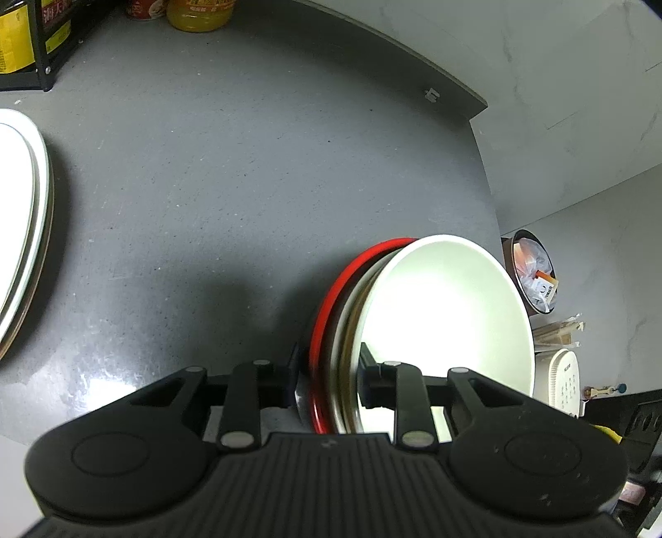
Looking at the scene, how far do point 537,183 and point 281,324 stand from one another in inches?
29.81

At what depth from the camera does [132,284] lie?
172 mm

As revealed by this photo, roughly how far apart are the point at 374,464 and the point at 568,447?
0.142 feet

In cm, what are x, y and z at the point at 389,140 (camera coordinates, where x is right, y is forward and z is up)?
(6.9, 32.3, 15.4)

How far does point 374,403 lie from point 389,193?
240 mm

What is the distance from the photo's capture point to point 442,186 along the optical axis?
0.348 metres

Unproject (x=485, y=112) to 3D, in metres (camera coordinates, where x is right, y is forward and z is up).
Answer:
(0.283, 0.449, 0.296)

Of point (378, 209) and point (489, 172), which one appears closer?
point (378, 209)

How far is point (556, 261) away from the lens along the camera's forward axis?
73.9 centimetres

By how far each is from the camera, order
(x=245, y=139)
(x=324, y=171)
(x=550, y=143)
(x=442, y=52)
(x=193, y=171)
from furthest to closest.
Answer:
1. (x=550, y=143)
2. (x=442, y=52)
3. (x=324, y=171)
4. (x=245, y=139)
5. (x=193, y=171)

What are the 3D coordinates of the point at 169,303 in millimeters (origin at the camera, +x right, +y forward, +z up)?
(-105, 181, -18)

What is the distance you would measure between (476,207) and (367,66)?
245 millimetres

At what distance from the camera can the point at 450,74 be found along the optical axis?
0.381 meters

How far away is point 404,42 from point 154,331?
458 mm

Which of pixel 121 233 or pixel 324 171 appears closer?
pixel 121 233

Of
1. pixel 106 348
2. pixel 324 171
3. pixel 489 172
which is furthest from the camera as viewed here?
pixel 489 172

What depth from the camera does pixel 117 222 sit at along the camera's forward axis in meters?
0.175

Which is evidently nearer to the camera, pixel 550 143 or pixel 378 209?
pixel 378 209

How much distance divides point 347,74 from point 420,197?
0.598 feet

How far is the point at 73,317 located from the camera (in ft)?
0.481

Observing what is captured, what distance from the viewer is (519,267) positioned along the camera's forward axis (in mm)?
636

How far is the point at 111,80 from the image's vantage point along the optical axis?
186 mm

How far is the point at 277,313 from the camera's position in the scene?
0.705ft
